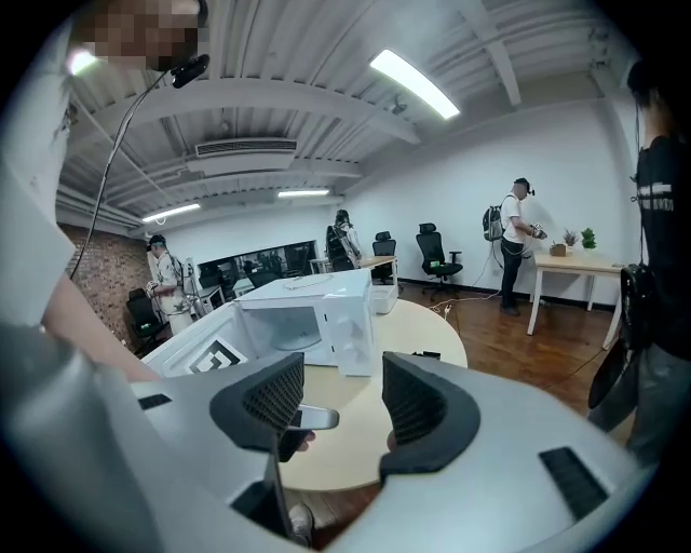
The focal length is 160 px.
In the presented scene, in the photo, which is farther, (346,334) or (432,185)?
(432,185)

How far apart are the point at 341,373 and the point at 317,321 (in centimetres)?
16.9

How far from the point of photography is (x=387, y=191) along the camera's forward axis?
10.593 ft

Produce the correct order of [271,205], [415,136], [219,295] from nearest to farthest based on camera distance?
[415,136] < [219,295] < [271,205]

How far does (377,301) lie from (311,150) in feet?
10.662

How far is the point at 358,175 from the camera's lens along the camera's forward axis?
3.580 meters

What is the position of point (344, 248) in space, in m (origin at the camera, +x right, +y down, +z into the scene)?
(0.020, -0.323, 2.024)

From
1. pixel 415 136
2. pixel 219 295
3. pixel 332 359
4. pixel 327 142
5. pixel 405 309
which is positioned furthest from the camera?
pixel 219 295

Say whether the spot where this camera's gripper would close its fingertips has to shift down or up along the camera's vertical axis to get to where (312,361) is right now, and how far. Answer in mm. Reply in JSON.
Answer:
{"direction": "down", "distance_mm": 227}

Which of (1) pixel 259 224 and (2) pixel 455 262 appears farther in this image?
(1) pixel 259 224

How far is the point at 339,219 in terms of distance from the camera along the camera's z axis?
7.301 feet

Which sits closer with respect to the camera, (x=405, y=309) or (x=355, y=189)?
(x=405, y=309)

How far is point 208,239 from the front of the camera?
3419 mm

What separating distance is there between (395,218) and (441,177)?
4.068 feet

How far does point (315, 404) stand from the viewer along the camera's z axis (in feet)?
1.155

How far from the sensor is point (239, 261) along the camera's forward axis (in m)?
3.936

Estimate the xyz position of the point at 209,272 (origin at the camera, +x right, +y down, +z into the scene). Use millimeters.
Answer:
(-3500, -52, 3582)

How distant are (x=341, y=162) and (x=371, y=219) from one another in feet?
5.031

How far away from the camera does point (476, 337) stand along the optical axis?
134.7 centimetres

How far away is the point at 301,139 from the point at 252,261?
3.208m

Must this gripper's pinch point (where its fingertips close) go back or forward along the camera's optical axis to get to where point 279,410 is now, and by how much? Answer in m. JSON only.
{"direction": "back", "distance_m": 0.041}

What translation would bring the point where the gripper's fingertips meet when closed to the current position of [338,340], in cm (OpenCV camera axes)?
(-0.6, 11.8, 29.7)

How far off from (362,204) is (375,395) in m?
4.211

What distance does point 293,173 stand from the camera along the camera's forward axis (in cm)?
289.3

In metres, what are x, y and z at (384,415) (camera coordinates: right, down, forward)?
(0.094, 0.318, 0.295)

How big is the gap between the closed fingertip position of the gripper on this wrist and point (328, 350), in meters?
0.391

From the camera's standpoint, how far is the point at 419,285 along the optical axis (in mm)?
3142
